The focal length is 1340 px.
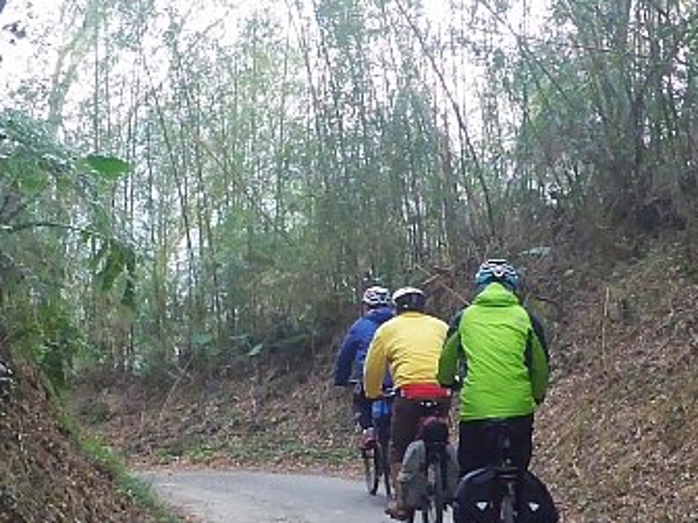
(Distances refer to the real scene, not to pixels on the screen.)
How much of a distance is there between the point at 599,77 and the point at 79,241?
752cm

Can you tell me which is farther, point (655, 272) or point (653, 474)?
point (655, 272)

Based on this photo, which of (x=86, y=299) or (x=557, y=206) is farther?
(x=86, y=299)

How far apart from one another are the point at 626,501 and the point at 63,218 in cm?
559

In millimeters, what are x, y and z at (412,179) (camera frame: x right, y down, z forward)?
(982, -1270, 21019)

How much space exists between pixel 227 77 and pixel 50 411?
14.6 m

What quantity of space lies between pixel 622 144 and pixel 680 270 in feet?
7.31

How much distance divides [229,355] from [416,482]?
15106 millimetres

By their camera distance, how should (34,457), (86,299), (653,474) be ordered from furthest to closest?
(86,299)
(653,474)
(34,457)

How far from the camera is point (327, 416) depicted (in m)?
21.7

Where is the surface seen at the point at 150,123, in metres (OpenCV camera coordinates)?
(-3.59, -2.49, 24.25)

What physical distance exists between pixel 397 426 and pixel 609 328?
5.82 m

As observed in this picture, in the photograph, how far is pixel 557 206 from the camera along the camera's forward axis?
767 inches

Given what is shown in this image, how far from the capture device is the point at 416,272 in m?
21.4

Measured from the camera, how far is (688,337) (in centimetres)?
1372

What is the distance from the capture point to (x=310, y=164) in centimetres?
2280

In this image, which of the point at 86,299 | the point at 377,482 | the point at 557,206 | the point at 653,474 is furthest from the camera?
the point at 86,299

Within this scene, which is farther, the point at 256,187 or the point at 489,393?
the point at 256,187

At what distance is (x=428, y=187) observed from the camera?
20.9 m

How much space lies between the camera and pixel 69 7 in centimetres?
2121

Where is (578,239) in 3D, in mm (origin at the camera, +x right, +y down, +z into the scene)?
(3174, -293, 18704)

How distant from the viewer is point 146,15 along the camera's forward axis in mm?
22556

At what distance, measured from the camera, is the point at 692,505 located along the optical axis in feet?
33.1
